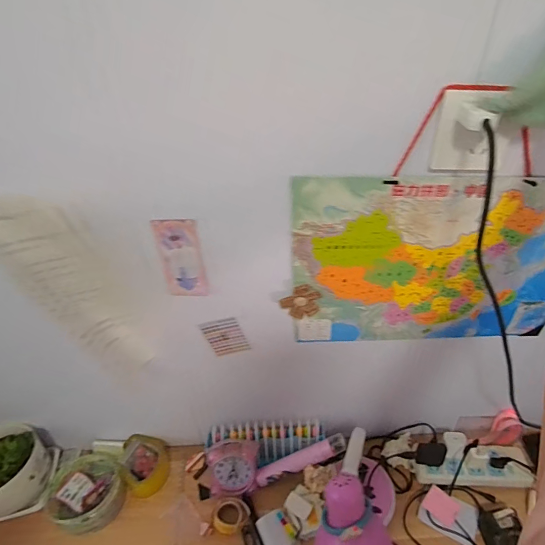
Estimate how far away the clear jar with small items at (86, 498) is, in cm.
72.5
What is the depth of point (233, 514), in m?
0.70
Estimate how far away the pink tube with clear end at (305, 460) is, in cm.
75.0
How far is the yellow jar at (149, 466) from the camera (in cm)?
77.3
